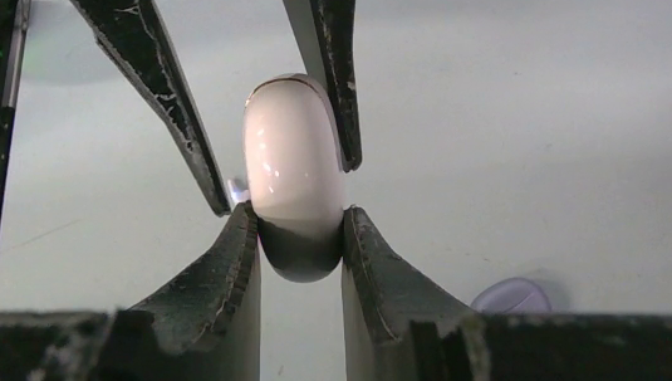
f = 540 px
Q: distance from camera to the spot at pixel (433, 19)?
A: Approximately 528 mm.
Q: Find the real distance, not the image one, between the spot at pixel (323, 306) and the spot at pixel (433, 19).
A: roughly 295 mm
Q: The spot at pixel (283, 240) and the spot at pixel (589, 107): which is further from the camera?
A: the spot at pixel (589, 107)
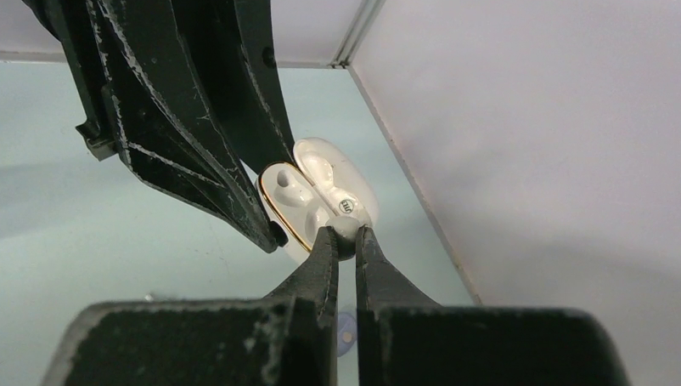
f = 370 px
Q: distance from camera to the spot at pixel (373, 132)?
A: Approximately 780 mm.
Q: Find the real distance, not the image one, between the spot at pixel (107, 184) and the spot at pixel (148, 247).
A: roughly 108 mm
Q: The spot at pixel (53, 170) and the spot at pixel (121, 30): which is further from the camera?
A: the spot at pixel (53, 170)
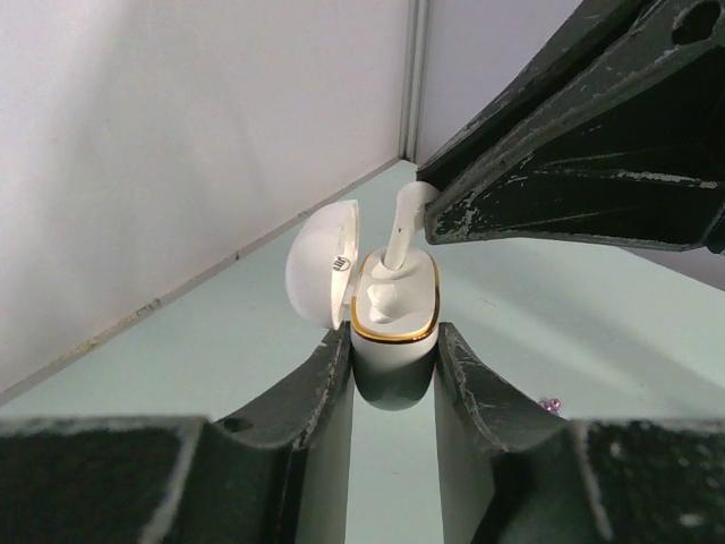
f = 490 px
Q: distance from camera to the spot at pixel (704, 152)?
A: Approximately 120 mm.
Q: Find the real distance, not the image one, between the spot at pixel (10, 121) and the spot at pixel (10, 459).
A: roughly 520 mm
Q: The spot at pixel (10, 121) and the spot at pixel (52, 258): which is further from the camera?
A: the spot at pixel (52, 258)
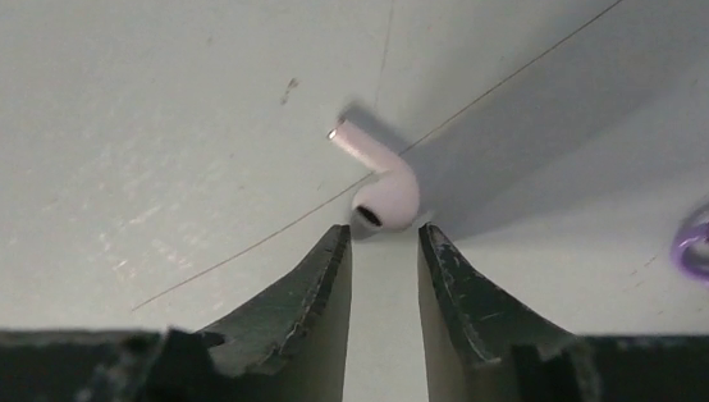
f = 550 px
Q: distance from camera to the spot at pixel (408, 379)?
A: Approximately 181 mm.
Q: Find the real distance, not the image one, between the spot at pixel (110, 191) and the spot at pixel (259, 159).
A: roughly 45 mm
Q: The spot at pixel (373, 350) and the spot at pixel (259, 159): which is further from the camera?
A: the spot at pixel (373, 350)
